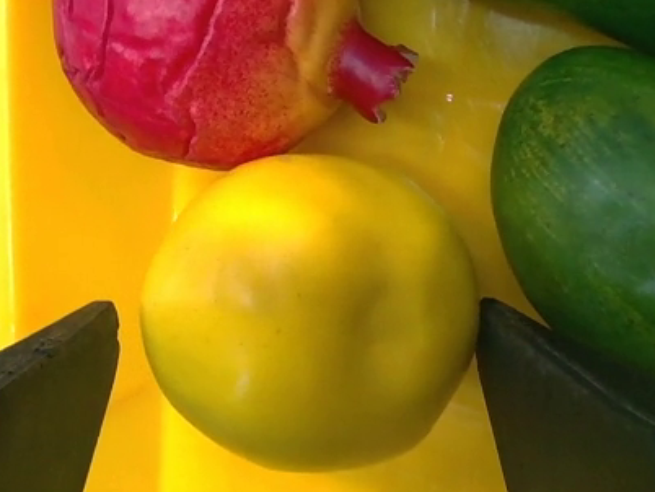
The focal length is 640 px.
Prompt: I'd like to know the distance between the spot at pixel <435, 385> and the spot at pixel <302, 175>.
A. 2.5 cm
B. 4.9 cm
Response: B

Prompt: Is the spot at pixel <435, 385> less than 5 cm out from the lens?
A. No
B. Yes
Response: A

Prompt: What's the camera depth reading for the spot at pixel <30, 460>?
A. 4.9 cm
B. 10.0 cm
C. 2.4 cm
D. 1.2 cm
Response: B

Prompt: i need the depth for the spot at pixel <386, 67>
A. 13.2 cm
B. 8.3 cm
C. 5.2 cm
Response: A

